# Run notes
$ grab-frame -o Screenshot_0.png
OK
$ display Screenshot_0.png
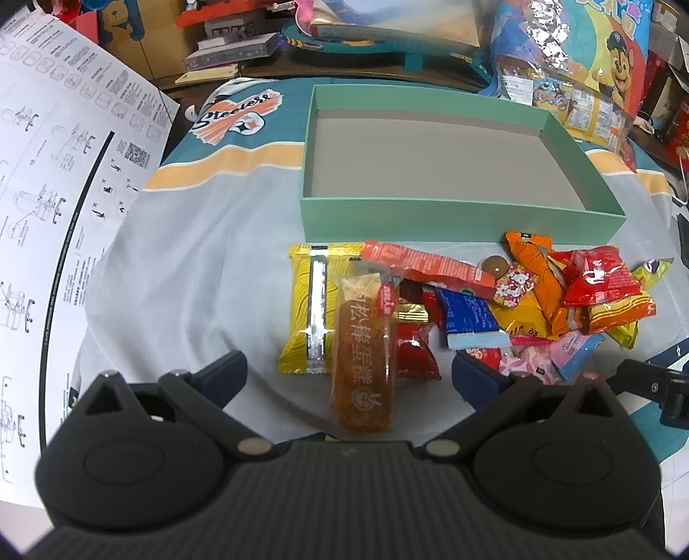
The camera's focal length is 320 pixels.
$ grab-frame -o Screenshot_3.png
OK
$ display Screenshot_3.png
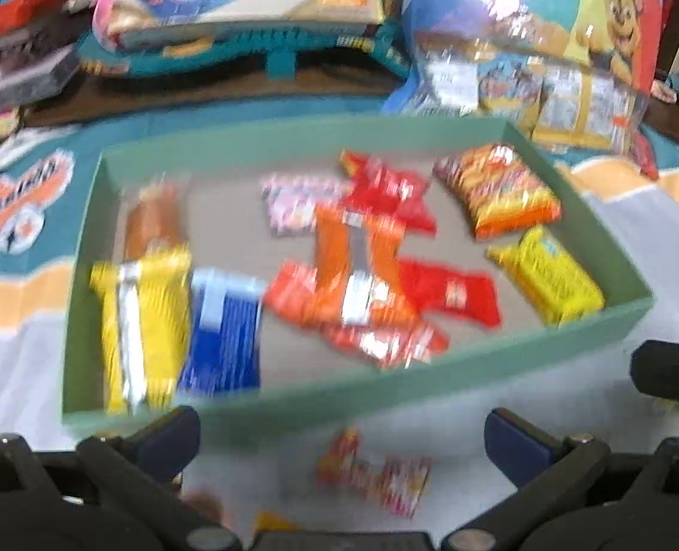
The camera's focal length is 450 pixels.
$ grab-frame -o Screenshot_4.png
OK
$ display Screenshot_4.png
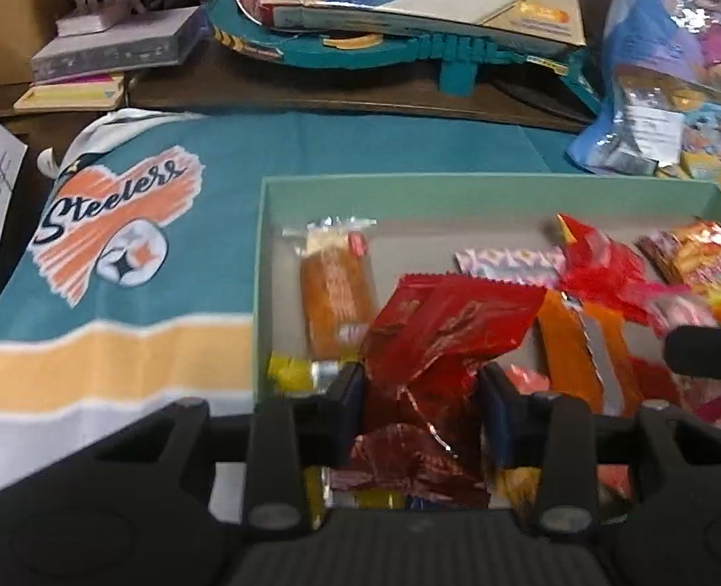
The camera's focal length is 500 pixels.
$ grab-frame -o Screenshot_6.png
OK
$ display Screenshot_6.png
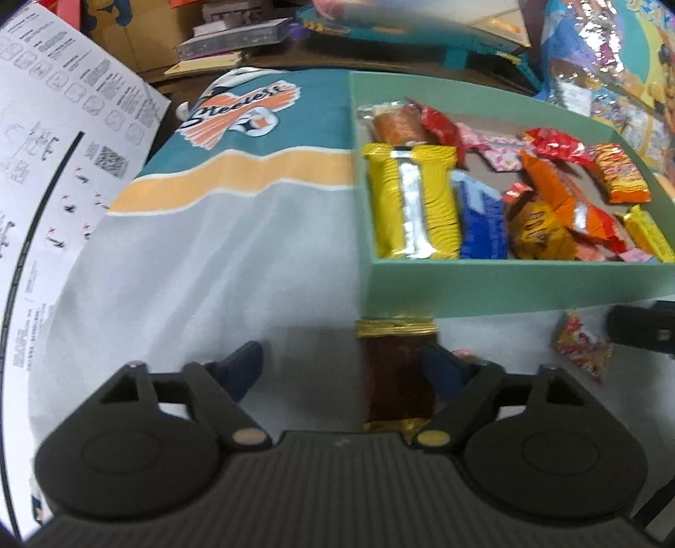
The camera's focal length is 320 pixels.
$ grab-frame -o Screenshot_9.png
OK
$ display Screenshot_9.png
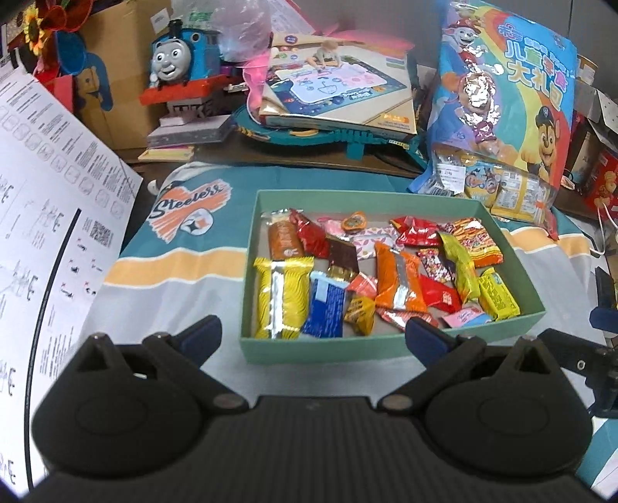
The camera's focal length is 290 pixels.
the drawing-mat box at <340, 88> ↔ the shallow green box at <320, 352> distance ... 49 cm
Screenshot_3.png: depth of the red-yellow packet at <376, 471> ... 23 cm
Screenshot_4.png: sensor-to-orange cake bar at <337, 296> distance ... 28 cm
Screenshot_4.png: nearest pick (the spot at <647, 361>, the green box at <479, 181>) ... the spot at <647, 361>
